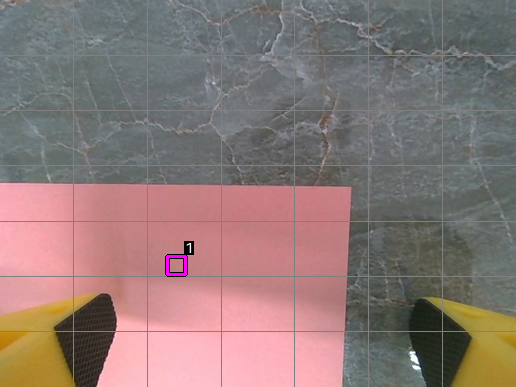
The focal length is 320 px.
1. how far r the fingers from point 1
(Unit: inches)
1.2 in
